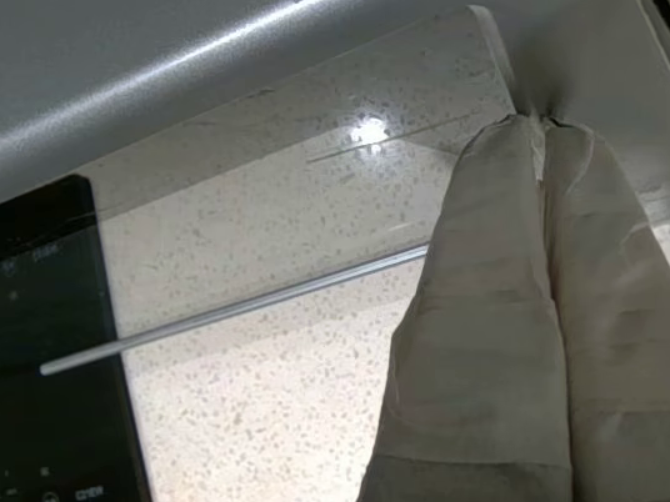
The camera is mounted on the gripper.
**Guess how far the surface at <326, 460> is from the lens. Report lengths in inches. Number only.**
17.0

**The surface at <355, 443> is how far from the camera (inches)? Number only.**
16.7

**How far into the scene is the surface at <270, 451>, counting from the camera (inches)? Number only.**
17.8

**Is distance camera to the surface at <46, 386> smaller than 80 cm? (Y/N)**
Y

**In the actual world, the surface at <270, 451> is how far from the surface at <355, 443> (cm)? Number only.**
5.4

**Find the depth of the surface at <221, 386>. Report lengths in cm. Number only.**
46.8

